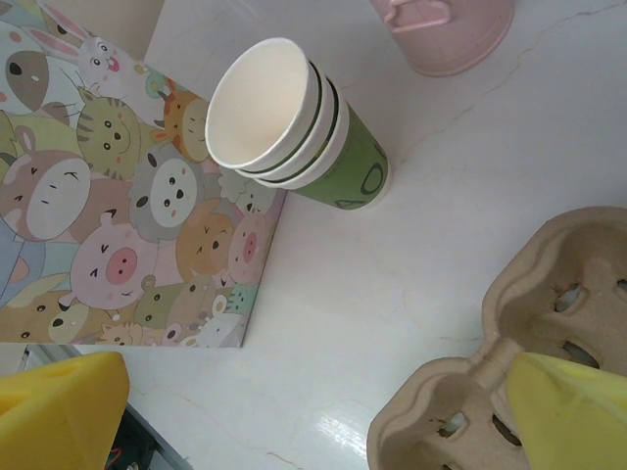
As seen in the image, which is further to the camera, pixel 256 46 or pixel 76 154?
pixel 256 46

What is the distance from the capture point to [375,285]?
1.052 ft

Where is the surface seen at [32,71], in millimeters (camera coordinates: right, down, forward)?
(-151, -88, 206)

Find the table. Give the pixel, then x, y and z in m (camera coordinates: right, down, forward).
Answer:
[313, 421], at (0.002, 0.158, 0.324)

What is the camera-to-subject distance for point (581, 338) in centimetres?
22.2

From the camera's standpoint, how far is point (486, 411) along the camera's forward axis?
24.0cm

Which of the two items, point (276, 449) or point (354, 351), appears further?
point (276, 449)

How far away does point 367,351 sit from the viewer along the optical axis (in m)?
0.31

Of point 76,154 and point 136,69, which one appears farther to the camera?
point 136,69

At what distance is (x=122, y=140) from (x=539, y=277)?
0.27 metres

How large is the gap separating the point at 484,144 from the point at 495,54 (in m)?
0.08

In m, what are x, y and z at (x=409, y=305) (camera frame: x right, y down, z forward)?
(0.076, 0.055, 0.301)

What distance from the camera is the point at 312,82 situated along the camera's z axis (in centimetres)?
22.0

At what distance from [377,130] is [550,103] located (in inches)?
5.39

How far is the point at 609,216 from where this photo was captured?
7.63 inches

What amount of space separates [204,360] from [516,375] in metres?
0.38

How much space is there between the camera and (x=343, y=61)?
1.311ft

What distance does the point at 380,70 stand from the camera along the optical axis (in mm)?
369
